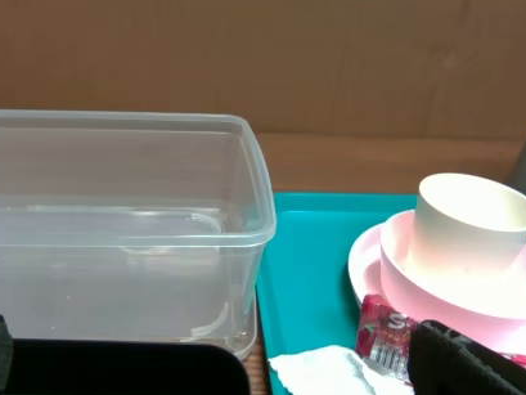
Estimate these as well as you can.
In the image from the wrist camera, what shift lines the gripper up on the white napkin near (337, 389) (centimetres)? Positive means right and down. (7.6, 14.4)
whats the distance gripper tips -> the pink bowl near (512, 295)
[centimetres] 27.8
By how much should the gripper move forward to bring its tips level with the white napkin (centimetres)? 10.0
